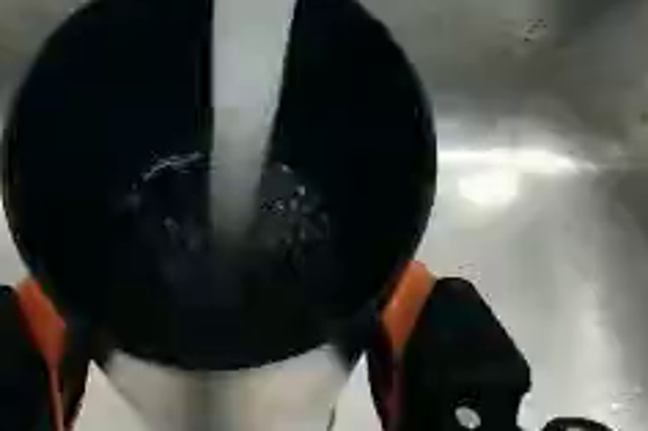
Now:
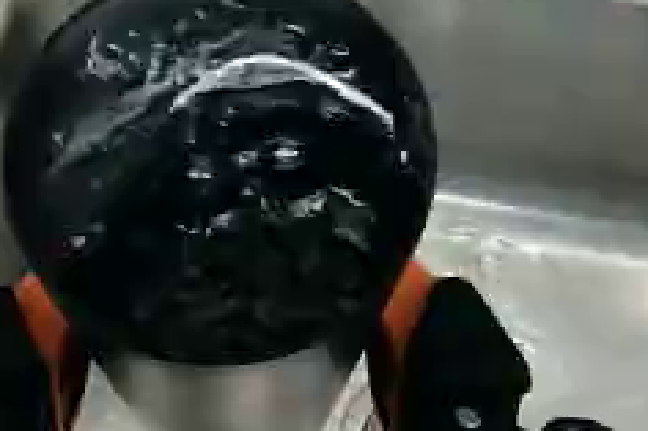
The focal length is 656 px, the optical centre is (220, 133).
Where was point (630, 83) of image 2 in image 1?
out of view
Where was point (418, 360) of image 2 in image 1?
on the gripper
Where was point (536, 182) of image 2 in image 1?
hidden
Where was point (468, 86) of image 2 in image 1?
hidden
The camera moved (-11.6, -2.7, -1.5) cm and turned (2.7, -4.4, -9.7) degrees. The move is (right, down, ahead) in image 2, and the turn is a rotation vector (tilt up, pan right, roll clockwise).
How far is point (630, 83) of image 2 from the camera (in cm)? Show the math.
In image 1: out of view, so can't triangulate
Depth ≈ 34.7 cm
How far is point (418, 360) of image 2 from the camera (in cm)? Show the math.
In image 1: it moves with the camera, so can't triangulate
Depth ≈ 13.4 cm
